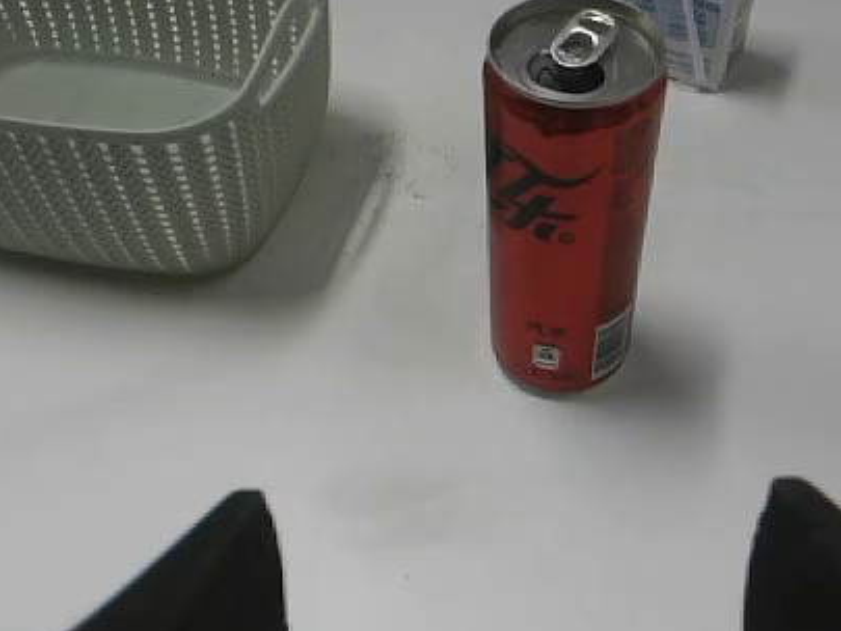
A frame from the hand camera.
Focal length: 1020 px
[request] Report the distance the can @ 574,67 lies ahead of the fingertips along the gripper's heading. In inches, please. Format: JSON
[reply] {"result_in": 7.7}
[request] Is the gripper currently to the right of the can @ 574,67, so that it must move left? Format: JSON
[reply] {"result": false}
